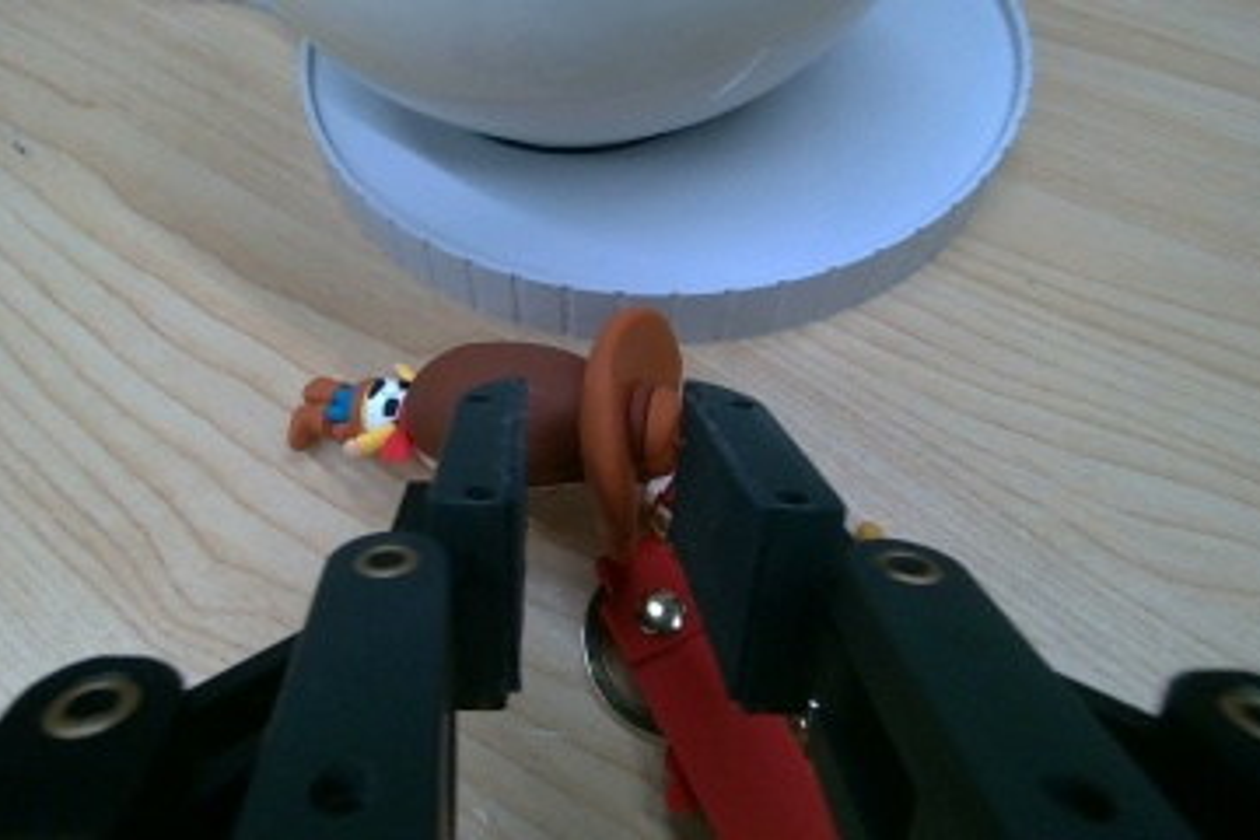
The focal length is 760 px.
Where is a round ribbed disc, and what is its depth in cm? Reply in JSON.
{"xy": [778, 225], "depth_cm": 14.7}
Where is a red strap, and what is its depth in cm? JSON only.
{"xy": [694, 698], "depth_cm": 11.2}
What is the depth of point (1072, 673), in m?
0.118
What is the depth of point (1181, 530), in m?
0.128
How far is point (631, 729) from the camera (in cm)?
11.8
